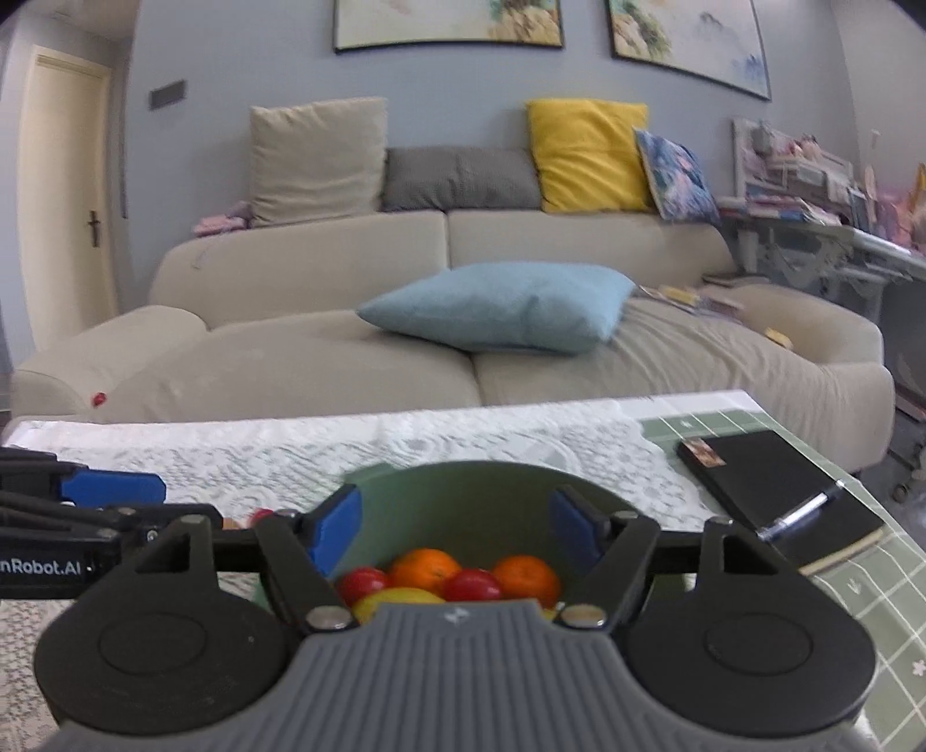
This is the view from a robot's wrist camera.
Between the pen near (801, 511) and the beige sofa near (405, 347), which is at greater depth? the beige sofa
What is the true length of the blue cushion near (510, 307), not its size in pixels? 454 mm
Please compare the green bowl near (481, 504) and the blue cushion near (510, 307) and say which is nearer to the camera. the green bowl
